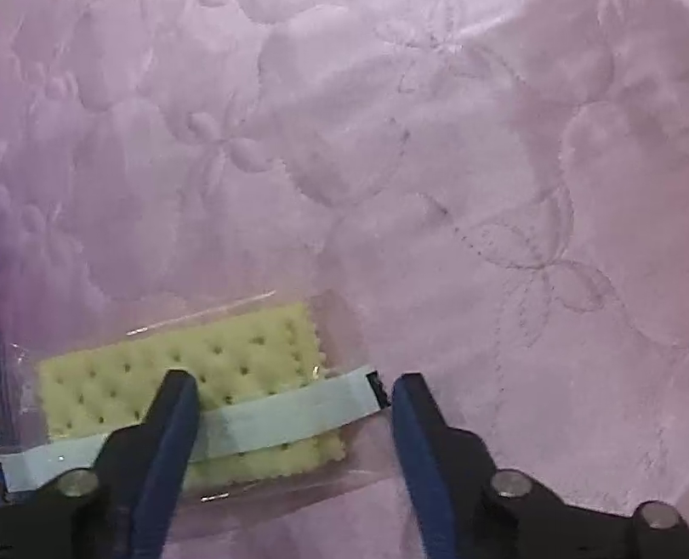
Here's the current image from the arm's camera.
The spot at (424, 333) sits 14 cm from the camera.
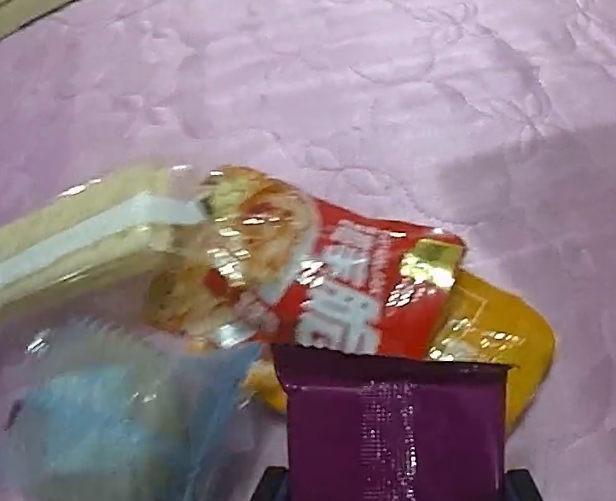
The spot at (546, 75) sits 19 cm from the camera.
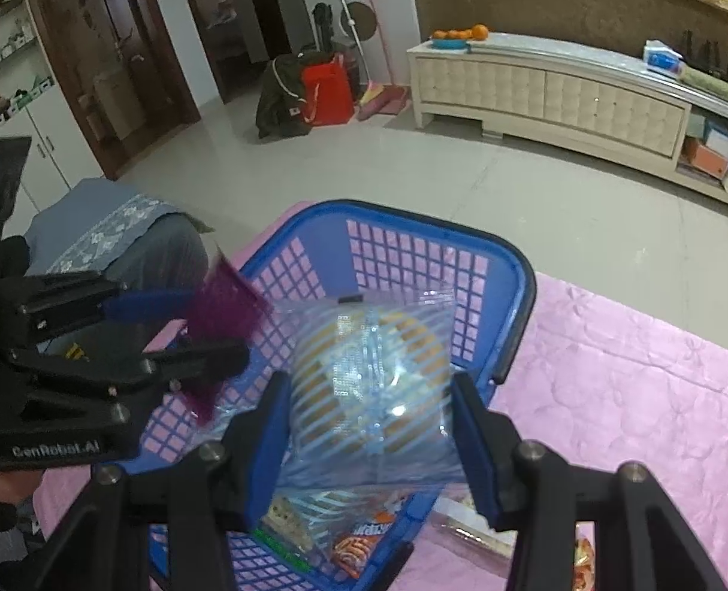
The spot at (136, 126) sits 249 cm from the camera.
